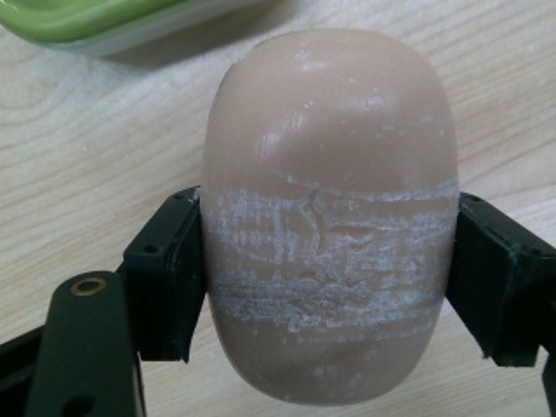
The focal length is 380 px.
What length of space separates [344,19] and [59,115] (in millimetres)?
108

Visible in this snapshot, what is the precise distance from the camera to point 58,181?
0.479ft

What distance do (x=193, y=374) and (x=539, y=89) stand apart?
6.94 inches

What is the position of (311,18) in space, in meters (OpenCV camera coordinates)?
(0.012, -0.065, 0.127)

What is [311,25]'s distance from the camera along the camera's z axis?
128 millimetres

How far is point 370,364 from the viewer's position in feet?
0.261

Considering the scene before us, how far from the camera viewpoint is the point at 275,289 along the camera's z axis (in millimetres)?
77

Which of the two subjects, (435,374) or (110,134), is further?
(435,374)

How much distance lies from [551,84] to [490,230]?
0.292 ft

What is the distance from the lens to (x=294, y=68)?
0.072 m

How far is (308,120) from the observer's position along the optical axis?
69mm

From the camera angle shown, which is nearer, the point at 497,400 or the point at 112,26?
the point at 112,26

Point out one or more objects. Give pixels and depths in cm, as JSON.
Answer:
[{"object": "soap", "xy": [330, 209], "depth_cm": 7.2}]

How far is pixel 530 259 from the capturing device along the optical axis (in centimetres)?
6.8

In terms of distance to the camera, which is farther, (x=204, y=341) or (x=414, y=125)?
(x=204, y=341)

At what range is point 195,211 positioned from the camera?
8.7 centimetres

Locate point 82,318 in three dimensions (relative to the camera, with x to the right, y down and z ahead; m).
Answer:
(-0.032, 0.018, 0.062)

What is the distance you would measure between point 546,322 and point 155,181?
0.416 ft
